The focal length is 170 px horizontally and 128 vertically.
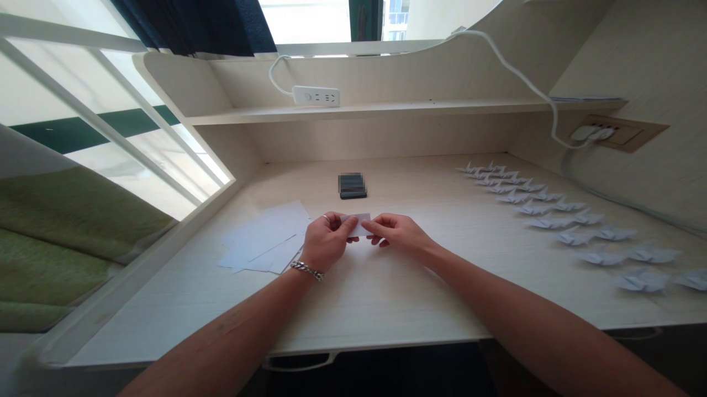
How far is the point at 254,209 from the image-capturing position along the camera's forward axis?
1.415ft

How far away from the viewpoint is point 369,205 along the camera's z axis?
440 millimetres

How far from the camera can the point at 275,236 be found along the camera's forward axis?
13.93 inches

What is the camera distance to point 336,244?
24.4 cm

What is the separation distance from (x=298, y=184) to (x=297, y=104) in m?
0.28

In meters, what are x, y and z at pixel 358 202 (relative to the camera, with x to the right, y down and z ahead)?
(-0.006, 0.010, 0.450)

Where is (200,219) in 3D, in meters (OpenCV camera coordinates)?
(-0.347, 0.059, 0.377)

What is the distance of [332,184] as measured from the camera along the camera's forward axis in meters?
0.53

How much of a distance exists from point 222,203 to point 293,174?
9.15 inches

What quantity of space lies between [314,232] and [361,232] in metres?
0.08

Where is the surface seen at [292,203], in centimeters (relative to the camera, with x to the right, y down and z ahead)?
(-17.5, 1.5, 44.9)

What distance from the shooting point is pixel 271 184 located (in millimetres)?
538

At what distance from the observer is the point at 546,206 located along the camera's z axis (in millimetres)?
394

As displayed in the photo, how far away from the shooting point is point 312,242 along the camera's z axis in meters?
0.25

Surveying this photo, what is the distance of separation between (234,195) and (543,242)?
73.3 centimetres

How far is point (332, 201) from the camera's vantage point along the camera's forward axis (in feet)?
1.50

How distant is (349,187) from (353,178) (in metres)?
0.06
